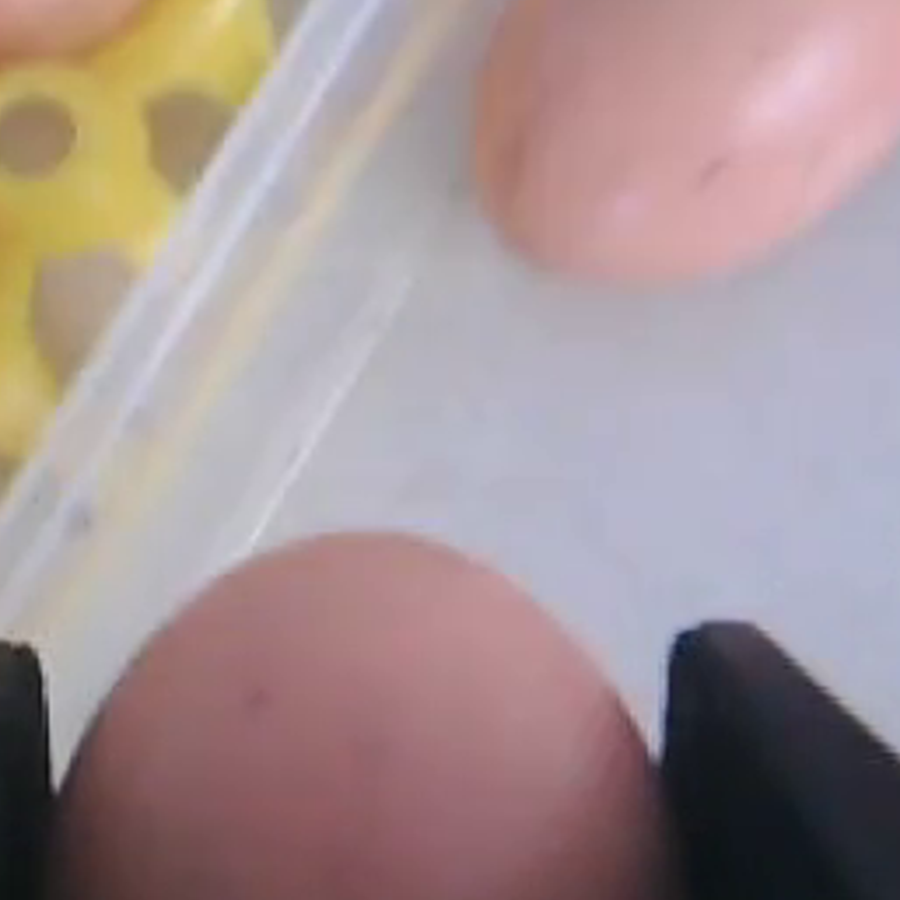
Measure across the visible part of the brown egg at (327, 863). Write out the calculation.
Real span ≈ 3.7 cm
Opposite edges: (54, 863), (674, 863)
Span in pixels = 674 - 54 = 620 px
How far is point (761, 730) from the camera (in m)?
0.099
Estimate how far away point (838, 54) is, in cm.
18.2
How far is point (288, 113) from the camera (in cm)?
20.3
